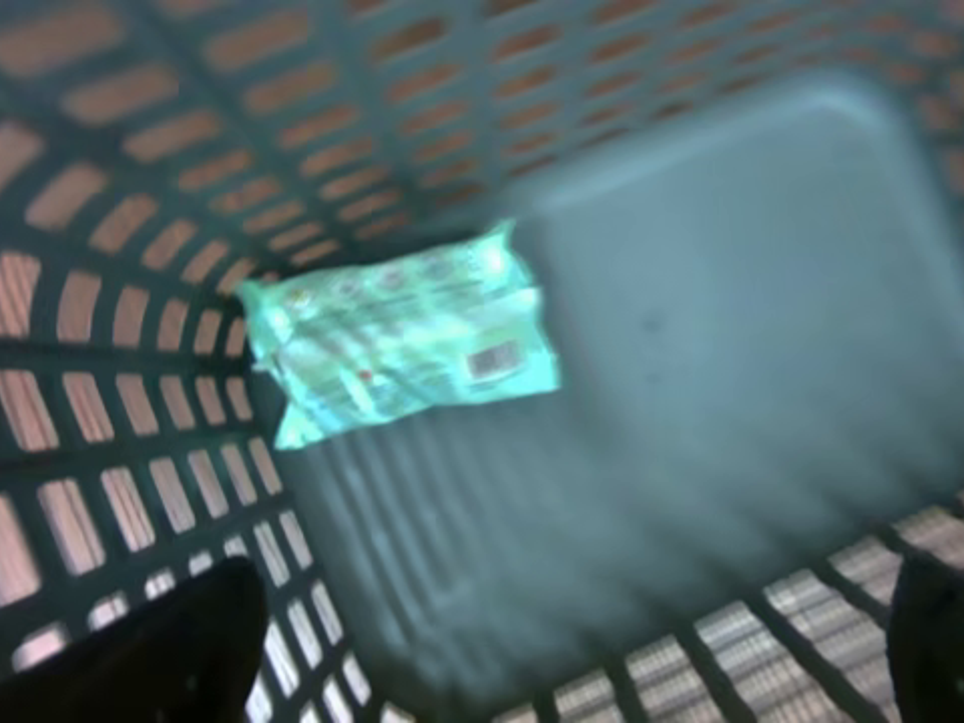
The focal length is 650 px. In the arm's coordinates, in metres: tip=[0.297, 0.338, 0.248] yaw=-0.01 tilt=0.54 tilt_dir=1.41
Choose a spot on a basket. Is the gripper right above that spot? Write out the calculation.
Basket: at (147, 201)
Going straight down, the gripper lands at: (522, 464)
Offset right in the picture ≈ -0.122 m
Offset up in the picture ≈ 0.091 m
Picture right, in the arm's axes = (cos(yaw), sin(yaw)) = (cos(-0.01), sin(-0.01)) = (1.000, -0.010)
Picture up, in the arm's axes = (-sin(yaw), cos(yaw)) = (0.010, 1.000)
Move = offset right × picture right + offset up × picture up = -0.122 × (1.000, -0.010) + 0.091 × (0.010, 1.000) = (-0.121, 0.092) m
Goal = tip + move = (0.297, 0.338) + (-0.121, 0.092) = (0.176, 0.430) m
Distance to move = √((-0.121)² + 0.092²) = 0.152 m
Lined up (within 0.02 m)? 0.152 ≥ 0.02, so no
